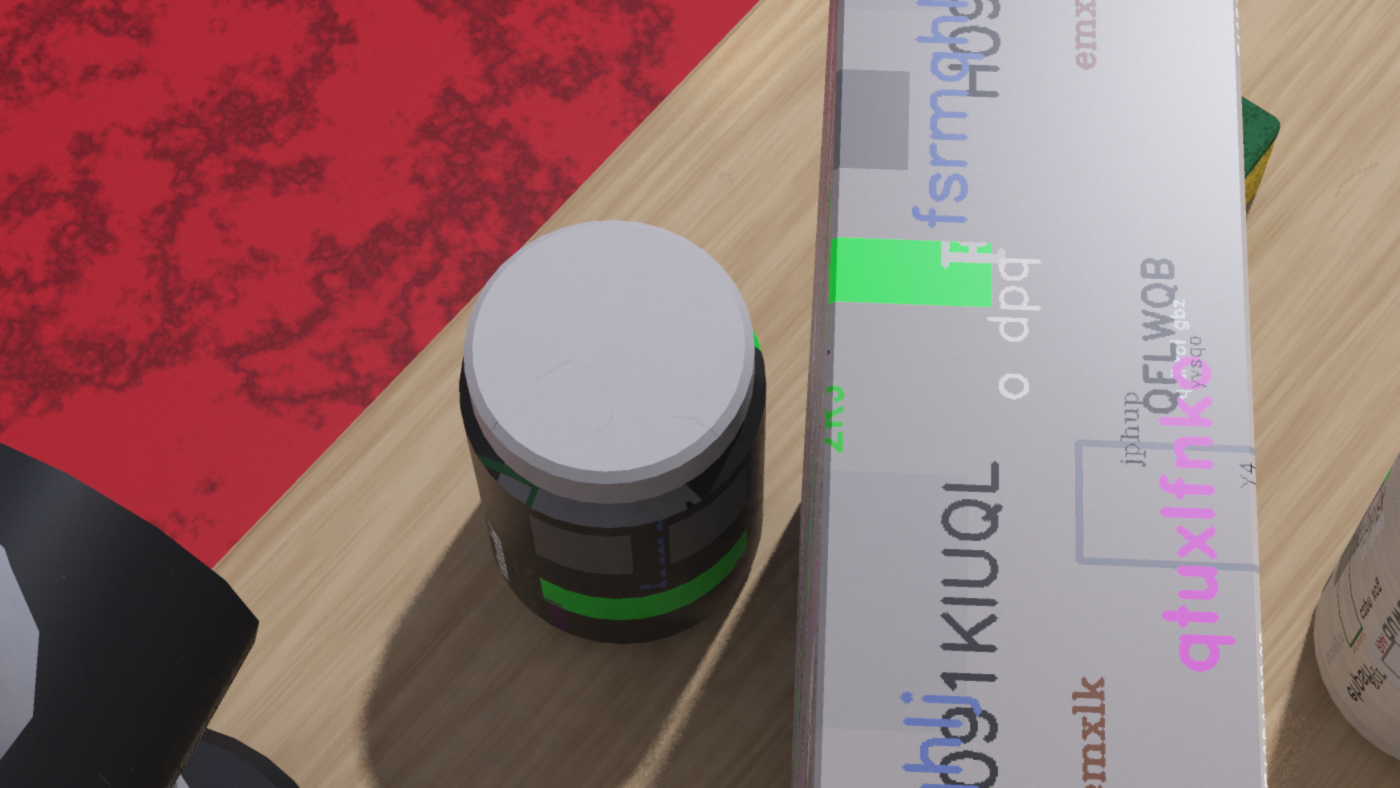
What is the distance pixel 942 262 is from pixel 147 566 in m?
0.165

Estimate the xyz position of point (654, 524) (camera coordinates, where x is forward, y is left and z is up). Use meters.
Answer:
(0.585, 0.010, -0.028)

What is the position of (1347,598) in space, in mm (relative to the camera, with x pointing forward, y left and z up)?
(615, -144, -46)

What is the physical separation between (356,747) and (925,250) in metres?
0.338

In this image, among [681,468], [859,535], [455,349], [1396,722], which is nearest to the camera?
[859,535]

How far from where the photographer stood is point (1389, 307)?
692 mm

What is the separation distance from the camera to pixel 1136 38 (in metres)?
0.358

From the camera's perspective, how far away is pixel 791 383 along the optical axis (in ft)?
2.249

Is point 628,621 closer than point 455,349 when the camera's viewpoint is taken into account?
Yes

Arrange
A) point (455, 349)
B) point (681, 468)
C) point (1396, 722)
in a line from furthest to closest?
point (455, 349), point (1396, 722), point (681, 468)

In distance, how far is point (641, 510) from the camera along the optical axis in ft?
1.909

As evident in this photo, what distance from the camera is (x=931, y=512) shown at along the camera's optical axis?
1.086 feet

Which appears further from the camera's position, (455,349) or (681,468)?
(455,349)

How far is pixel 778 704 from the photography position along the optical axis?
0.652 m

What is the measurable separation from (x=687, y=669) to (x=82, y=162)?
82.9 cm

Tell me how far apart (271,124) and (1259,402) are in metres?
0.823

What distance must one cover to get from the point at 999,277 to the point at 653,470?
231 mm

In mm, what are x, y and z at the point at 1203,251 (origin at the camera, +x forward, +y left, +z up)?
(345, -63, 18)

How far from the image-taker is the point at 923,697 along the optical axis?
32.2 cm

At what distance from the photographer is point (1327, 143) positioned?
71.1cm

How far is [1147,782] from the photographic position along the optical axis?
1.041 ft

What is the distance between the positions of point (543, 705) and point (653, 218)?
132 millimetres
